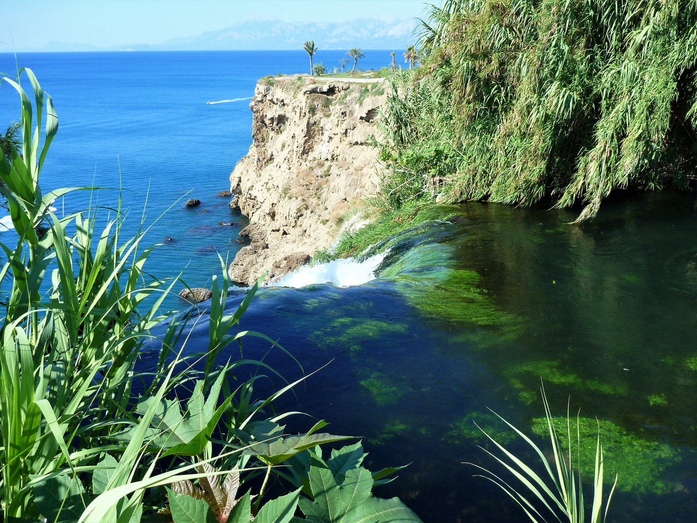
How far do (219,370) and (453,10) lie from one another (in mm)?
10763

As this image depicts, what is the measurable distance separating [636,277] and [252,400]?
6.09 meters

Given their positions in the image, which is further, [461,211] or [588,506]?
[461,211]

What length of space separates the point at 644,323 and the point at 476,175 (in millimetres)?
6326

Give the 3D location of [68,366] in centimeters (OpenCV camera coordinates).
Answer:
(-108, 41, 199)

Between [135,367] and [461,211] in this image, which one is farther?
[461,211]

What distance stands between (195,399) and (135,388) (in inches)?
102

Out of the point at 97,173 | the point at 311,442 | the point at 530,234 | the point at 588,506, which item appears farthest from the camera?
the point at 97,173

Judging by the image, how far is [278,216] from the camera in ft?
114

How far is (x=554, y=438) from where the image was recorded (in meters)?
1.77

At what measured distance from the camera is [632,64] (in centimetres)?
890

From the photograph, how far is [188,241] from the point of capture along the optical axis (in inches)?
1382

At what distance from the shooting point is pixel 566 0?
9033 millimetres

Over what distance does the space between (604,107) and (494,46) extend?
2604 millimetres

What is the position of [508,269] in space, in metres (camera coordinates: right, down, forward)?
(2.59, 0.14, 8.09)

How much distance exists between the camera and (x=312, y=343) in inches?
224

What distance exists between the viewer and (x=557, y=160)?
10.6 metres

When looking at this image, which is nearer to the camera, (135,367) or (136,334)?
(136,334)

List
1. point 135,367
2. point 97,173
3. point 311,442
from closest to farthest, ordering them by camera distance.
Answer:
point 311,442, point 135,367, point 97,173

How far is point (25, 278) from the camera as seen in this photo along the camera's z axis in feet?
6.54

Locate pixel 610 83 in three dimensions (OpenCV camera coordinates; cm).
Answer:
(495, -336, 936)

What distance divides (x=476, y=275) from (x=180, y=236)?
3133 cm

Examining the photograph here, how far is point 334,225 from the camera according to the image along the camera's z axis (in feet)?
87.0
